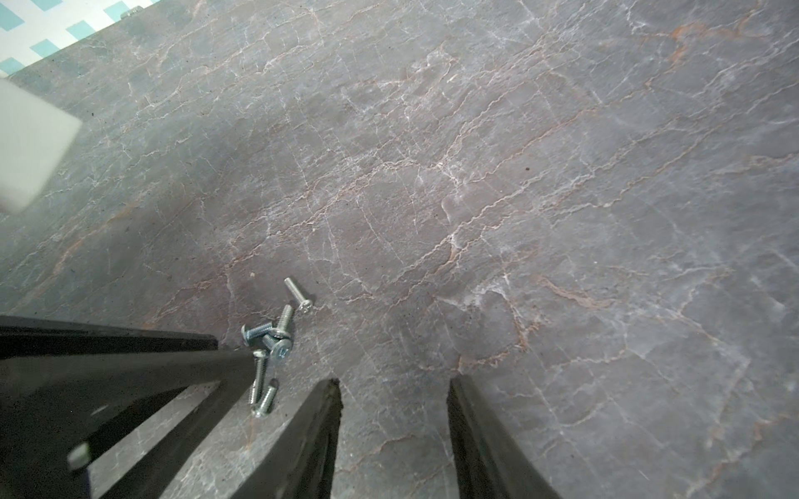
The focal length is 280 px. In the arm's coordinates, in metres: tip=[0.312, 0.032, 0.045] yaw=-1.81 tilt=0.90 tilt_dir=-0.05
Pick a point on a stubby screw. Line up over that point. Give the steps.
Stubby screw: at (259, 411)
Going straight down, the gripper lands at: (413, 394)
Offset right in the image ≈ -0.078 m
Offset up in the image ≈ -0.009 m
Image right, in the arm's axes = (cos(yaw), sin(yaw)) = (cos(-1.81), sin(-1.81)) = (-0.237, -0.972)
Image up, in the arm's axes = (-sin(yaw), cos(yaw)) = (0.972, -0.237)
Move = offset right × image right + offset up × image up = -0.078 × (-0.237, -0.972) + (-0.009) × (0.972, -0.237) = (0.010, 0.078) m
Target = tip + move = (0.312, 0.032) + (0.010, 0.078) = (0.322, 0.110) m
Distance to move = √(0.010² + 0.078²) = 0.079 m
Lined up to begin with (within 0.02 m)? 0.079 ≥ 0.02, so no
